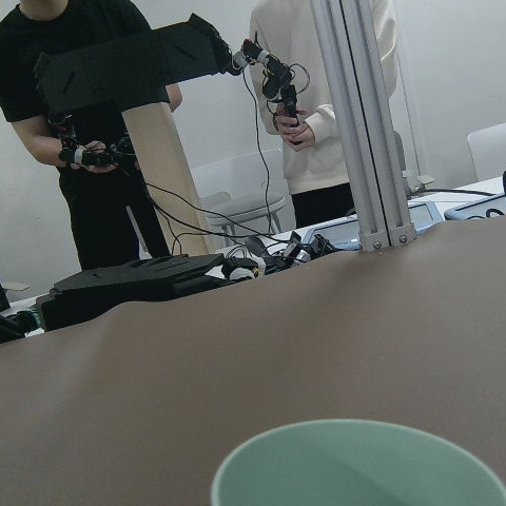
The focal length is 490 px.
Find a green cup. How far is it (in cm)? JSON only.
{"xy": [320, 463], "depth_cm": 20.2}
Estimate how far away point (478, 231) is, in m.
0.595
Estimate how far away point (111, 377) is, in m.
0.454
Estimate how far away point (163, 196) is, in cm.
118.8
